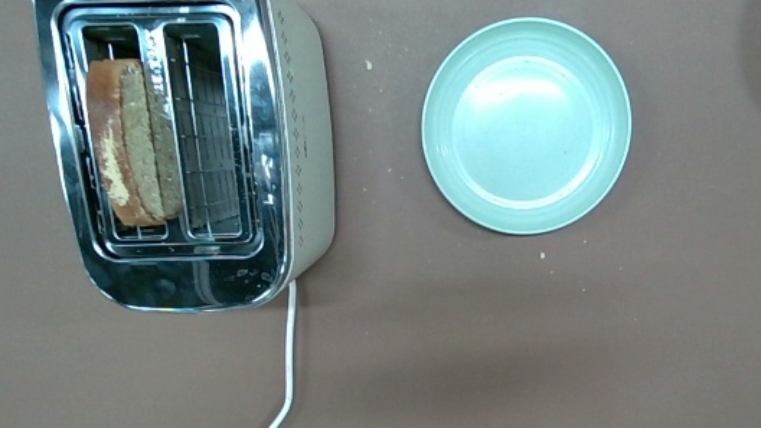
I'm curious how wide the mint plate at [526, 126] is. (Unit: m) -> About 0.20 m.
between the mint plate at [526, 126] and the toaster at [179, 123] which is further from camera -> The mint plate.
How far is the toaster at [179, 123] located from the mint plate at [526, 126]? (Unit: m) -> About 0.31 m.
